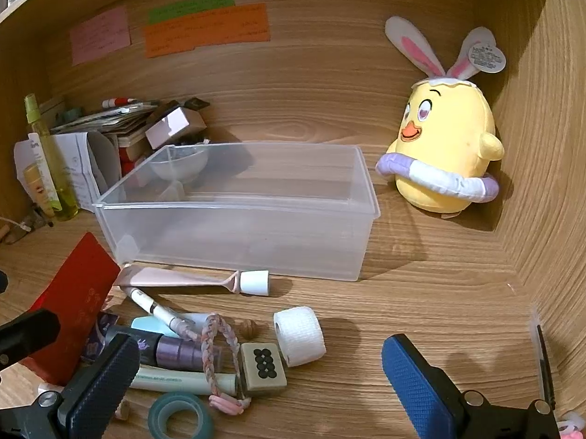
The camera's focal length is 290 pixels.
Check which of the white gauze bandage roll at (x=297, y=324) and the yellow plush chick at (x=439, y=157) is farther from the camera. yellow plush chick
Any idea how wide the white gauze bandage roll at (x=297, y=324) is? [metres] 0.028
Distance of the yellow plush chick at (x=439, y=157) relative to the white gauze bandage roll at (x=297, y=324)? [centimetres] 23.9
